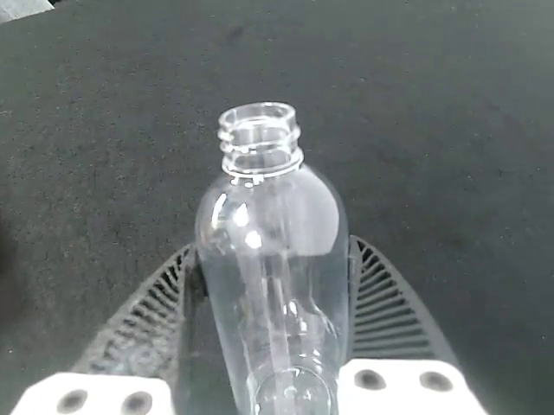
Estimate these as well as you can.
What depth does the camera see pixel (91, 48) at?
Pixel (91, 48) is at a depth of 345 mm.
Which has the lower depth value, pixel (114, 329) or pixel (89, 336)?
Depth-wise, of pixel (114, 329) and pixel (89, 336), the nearer is pixel (114, 329).
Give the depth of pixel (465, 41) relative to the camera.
The distance between the camera and pixel (465, 41) comes out to 314 mm.
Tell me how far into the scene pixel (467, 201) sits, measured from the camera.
Pixel (467, 201) appears at a camera distance of 254 mm.
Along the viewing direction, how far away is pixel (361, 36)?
Measured from the camera, pixel (361, 36) is 326 mm away.
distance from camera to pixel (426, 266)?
From the lens, pixel (426, 266) is about 238 mm away.
